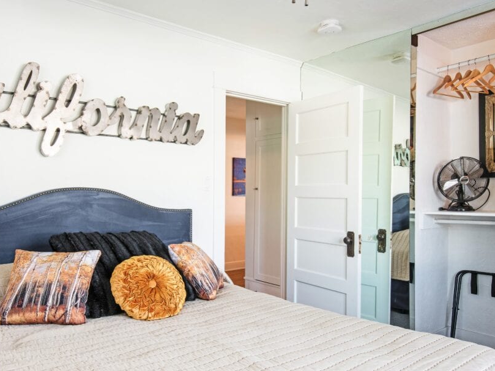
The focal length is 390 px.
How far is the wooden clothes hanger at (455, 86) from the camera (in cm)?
284.0
